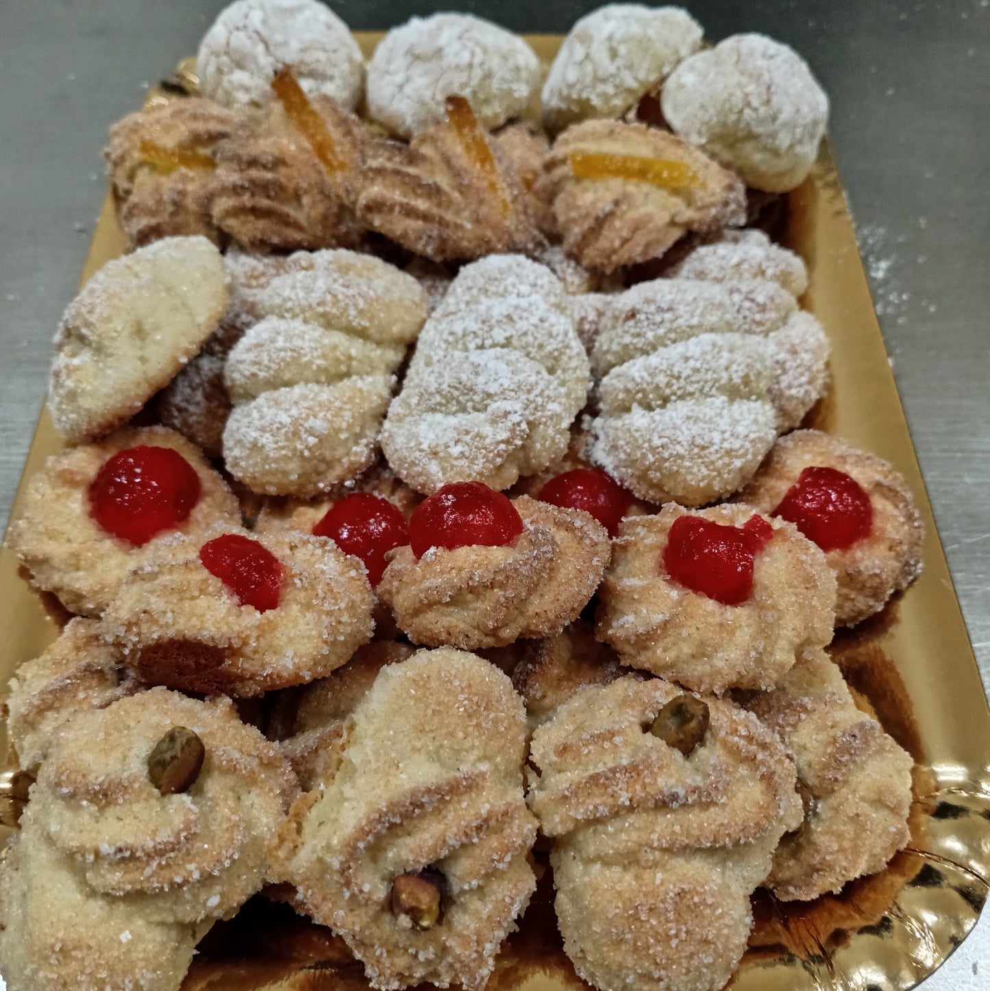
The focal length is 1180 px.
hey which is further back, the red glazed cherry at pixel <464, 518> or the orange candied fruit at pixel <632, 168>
The orange candied fruit

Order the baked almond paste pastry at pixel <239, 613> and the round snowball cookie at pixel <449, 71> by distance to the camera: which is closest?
The baked almond paste pastry

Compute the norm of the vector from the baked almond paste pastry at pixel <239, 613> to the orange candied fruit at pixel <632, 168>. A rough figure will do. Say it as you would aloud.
One hundred forty-three millimetres

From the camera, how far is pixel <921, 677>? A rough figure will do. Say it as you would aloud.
Two hundred thirty-three millimetres

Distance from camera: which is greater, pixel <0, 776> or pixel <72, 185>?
Pixel <72, 185>

